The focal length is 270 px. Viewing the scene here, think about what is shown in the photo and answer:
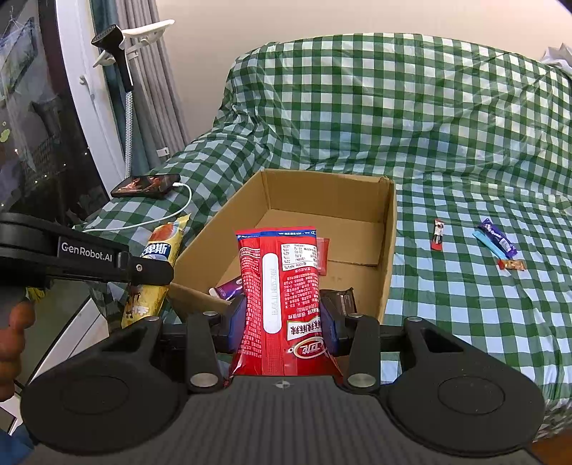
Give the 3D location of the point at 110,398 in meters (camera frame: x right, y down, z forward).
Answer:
(-0.038, 0.035, 0.042)

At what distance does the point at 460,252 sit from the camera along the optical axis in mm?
456

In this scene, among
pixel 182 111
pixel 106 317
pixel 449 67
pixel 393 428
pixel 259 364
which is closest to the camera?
pixel 393 428

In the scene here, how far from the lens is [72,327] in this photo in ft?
2.77

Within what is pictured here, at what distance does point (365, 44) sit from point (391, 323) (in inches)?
27.97

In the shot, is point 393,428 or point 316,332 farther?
point 316,332

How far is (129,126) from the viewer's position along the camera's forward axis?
2.403 ft

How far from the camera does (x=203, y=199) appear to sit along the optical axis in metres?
0.55

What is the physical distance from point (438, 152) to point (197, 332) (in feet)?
2.54

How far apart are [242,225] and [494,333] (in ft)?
1.61

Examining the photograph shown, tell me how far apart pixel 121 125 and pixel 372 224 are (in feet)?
3.17

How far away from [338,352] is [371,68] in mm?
763

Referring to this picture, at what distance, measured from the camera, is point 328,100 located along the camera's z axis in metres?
0.69

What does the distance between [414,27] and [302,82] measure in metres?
0.43

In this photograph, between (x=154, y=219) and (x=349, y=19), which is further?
(x=349, y=19)

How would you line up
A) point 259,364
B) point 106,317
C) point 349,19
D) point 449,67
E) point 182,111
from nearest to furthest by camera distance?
point 259,364, point 106,317, point 449,67, point 349,19, point 182,111

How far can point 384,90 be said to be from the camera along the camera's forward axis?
0.62 m

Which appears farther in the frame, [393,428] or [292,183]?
[292,183]

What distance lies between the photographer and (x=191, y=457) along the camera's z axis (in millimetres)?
33

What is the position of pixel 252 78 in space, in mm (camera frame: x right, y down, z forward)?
(-97, -496, 720)

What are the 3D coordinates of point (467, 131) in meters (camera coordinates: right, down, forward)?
(0.512, -0.301, 0.574)

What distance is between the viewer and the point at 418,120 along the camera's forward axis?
0.62 metres

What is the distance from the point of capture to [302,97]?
0.71 metres
